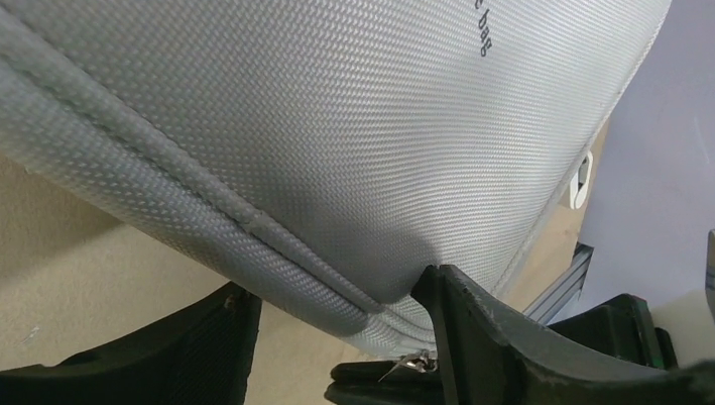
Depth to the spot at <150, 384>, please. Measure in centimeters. Approximately 7.4cm.
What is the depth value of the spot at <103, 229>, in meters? Approximately 0.155m.
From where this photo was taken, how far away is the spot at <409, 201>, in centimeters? Approximately 13.0cm.
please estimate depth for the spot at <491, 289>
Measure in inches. Approximately 7.4in.
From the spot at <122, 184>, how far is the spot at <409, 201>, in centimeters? Approximately 7.7cm.
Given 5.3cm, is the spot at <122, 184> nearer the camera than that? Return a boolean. False
